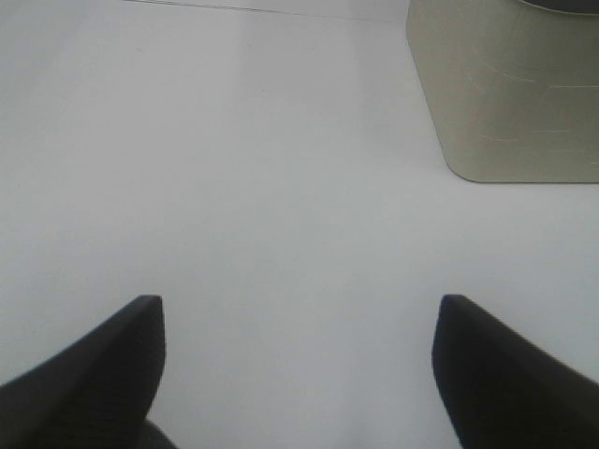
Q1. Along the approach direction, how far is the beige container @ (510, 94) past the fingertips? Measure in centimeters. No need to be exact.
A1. roughly 28 cm

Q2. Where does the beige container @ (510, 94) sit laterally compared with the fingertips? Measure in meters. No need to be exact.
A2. right: 0.17 m

